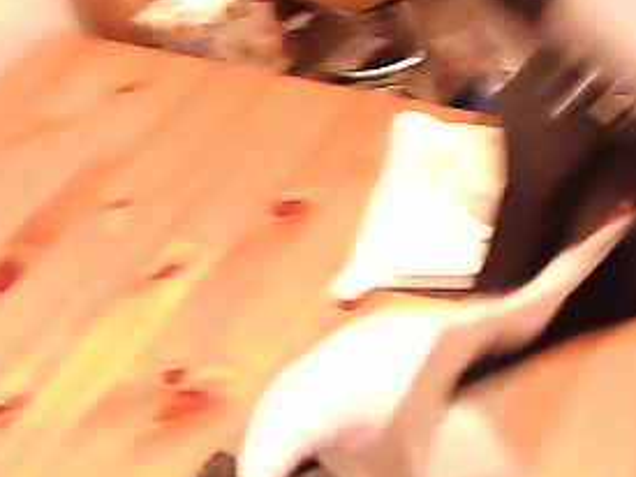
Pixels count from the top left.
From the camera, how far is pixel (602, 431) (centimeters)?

63.0 cm from the camera.

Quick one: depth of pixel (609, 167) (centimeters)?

Approximately 25.7 cm.

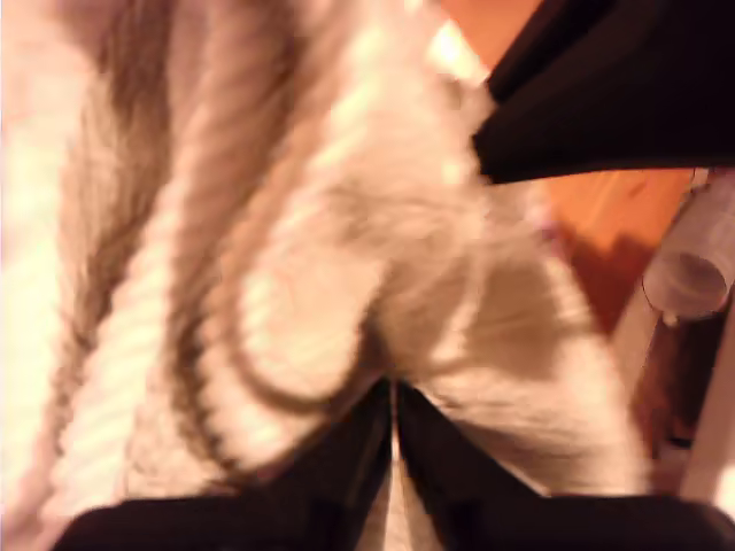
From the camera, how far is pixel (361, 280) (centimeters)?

12.3 cm from the camera.

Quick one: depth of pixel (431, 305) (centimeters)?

Approximately 12.5 cm.

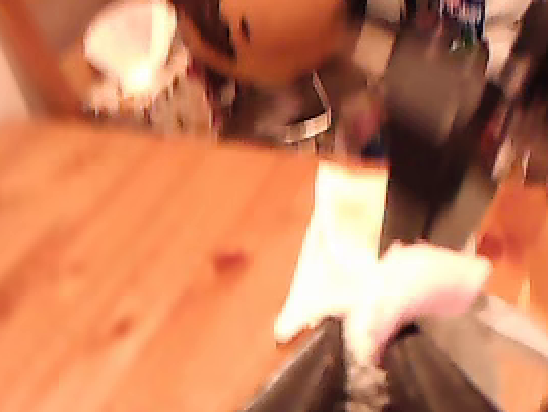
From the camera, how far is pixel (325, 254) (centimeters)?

76.9 cm from the camera.

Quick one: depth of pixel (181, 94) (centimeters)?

Approximately 113.3 cm.

